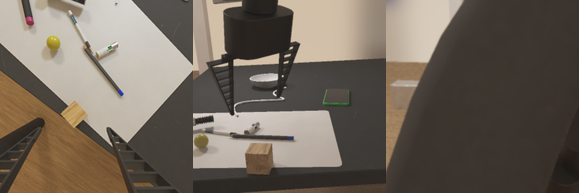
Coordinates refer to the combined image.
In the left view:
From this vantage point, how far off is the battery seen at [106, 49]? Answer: The battery seen at [106, 49] sits about 26.5 centimeters away.
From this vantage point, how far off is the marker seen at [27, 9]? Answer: The marker seen at [27, 9] sits about 23.1 centimeters away.
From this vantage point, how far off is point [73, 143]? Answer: Point [73, 143] sits about 94.2 centimeters away.
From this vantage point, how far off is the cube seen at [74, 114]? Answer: The cube seen at [74, 114] sits about 22.6 centimeters away.
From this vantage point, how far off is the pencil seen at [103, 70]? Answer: The pencil seen at [103, 70] sits about 27.0 centimeters away.
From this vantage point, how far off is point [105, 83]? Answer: Point [105, 83] sits about 27.9 centimeters away.
